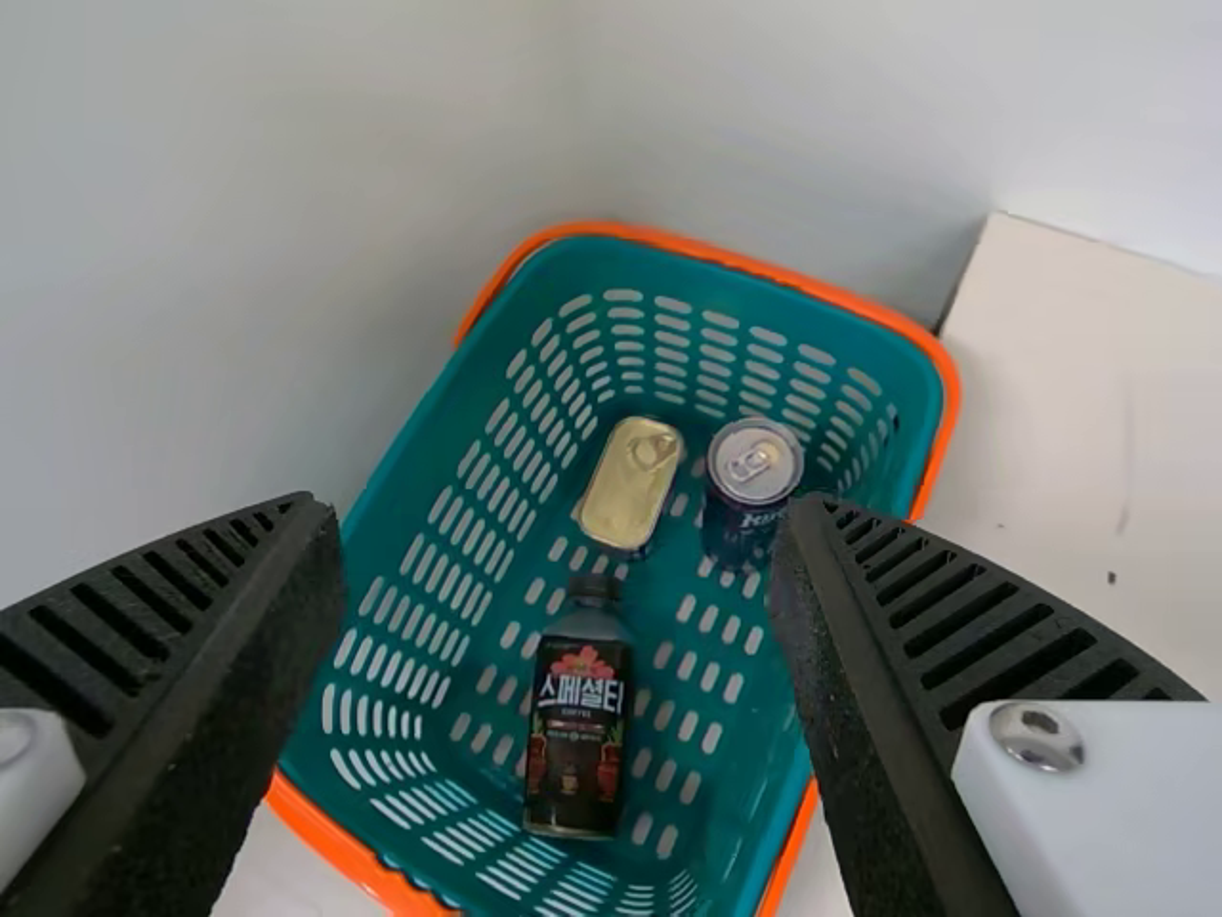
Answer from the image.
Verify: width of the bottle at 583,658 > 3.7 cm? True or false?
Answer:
True.
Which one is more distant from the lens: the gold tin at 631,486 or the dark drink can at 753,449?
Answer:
The gold tin.
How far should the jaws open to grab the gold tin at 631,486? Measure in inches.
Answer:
2.1 in.
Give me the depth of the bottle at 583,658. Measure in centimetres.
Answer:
47.8 cm.
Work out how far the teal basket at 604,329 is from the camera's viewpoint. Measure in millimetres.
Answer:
537 mm.
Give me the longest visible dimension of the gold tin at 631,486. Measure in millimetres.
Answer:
101 mm.
